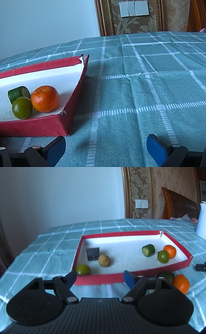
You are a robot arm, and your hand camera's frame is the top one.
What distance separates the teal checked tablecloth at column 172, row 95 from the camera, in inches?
8.8 inches.
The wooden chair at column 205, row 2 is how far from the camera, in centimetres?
82.3 centimetres.
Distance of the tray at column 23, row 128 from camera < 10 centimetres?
No.
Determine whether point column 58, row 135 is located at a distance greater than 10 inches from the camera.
No.
